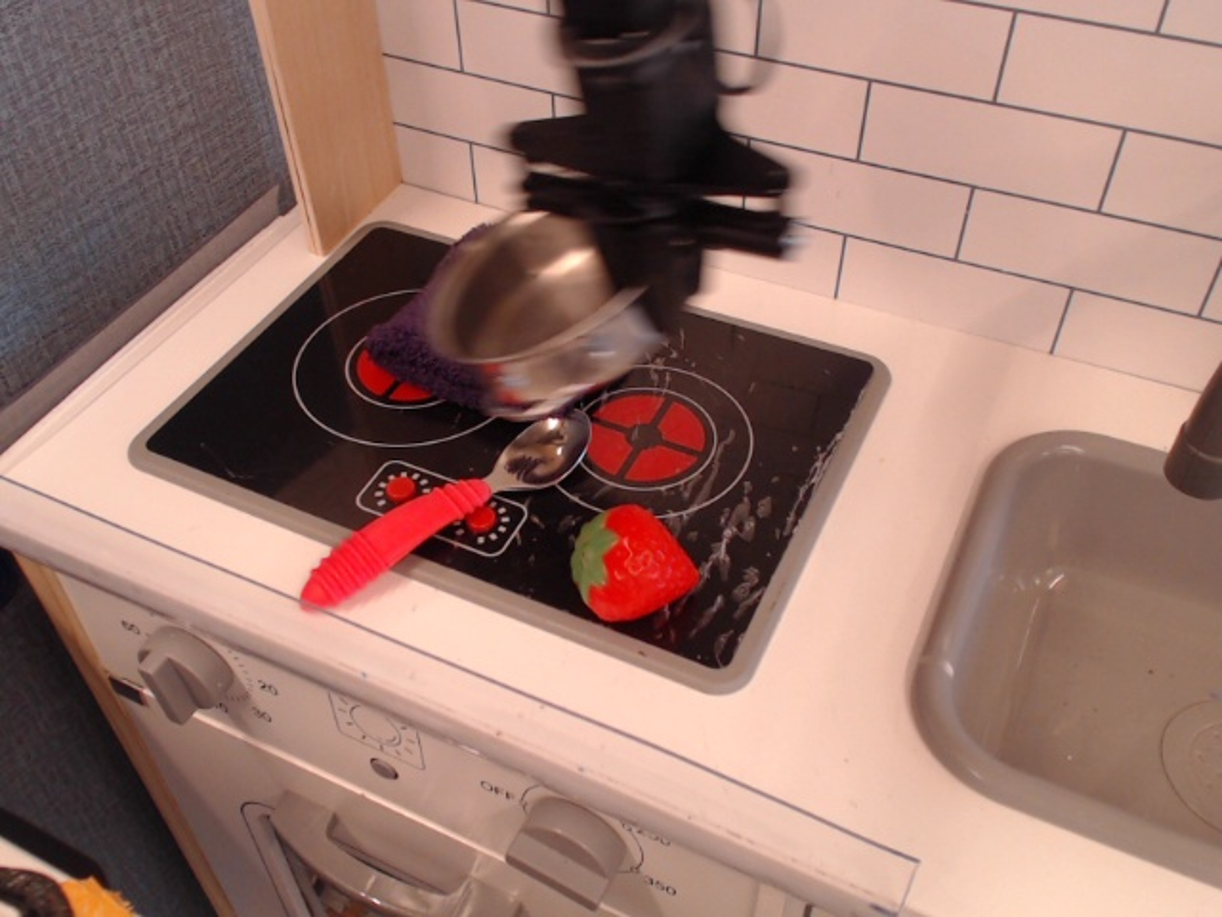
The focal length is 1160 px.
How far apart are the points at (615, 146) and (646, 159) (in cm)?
1.1
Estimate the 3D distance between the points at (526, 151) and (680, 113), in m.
0.059
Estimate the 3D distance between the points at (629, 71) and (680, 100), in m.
0.032
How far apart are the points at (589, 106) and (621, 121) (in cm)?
1.1
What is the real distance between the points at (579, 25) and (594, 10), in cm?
0.8
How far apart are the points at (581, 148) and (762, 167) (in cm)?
6.2
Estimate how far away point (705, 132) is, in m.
0.380
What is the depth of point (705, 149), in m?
0.374
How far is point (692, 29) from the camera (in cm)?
35.4
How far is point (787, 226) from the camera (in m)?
0.372
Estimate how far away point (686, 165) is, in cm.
37.1
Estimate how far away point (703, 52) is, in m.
0.366
